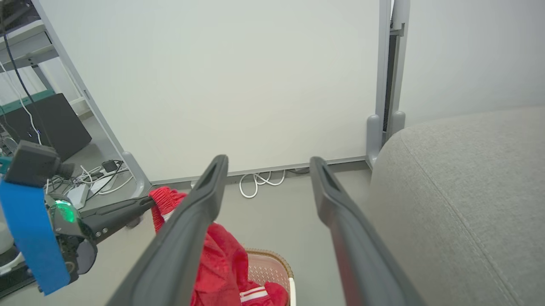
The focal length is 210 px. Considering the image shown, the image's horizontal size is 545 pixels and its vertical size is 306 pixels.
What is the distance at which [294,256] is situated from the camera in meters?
0.581

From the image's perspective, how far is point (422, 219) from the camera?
272 millimetres

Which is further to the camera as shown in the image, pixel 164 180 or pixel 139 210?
pixel 164 180

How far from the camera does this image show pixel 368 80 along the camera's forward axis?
62.5 cm

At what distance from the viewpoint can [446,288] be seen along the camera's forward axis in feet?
0.695

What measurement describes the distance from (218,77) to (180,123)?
23.0 cm

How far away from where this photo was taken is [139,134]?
78.2cm

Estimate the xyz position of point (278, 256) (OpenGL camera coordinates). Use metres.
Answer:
(0.016, -0.217, -0.423)

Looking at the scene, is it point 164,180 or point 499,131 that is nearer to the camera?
point 499,131

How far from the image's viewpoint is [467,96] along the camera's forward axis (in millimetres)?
623

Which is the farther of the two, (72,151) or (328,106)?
(72,151)

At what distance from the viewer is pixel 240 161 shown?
81.9cm

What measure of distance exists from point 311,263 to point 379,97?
0.540 m

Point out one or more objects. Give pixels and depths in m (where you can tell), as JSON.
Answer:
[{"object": "clothing", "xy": [221, 254]}, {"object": "seat", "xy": [468, 191], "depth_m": 0.240}]

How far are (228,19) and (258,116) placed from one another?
296 mm

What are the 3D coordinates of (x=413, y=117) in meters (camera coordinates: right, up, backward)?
(0.476, 0.111, -0.680)

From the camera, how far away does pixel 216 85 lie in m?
0.663

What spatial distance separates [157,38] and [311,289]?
80.5 cm
